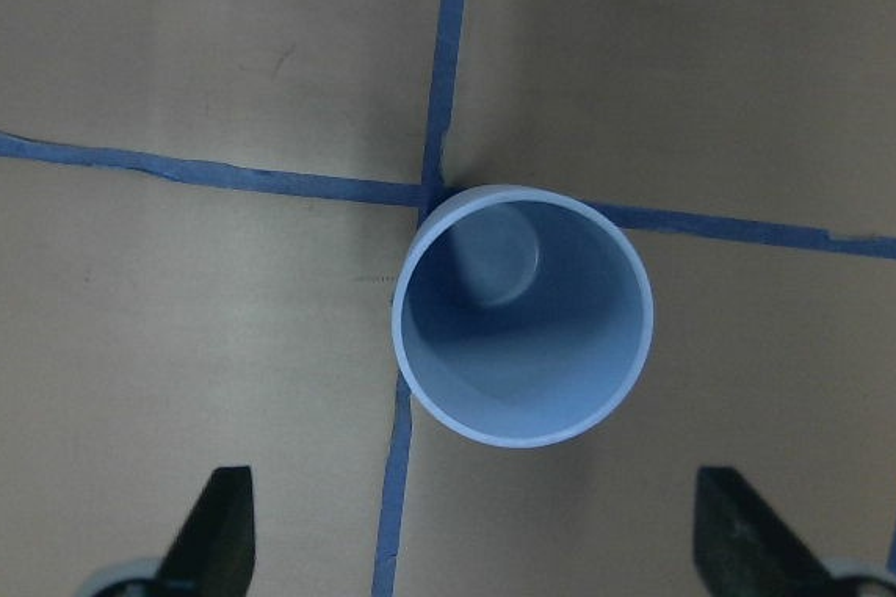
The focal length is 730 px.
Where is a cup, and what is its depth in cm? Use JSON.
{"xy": [522, 307], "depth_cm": 31.0}
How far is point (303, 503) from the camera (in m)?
0.33
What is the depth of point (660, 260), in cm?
31.9
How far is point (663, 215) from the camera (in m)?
0.32
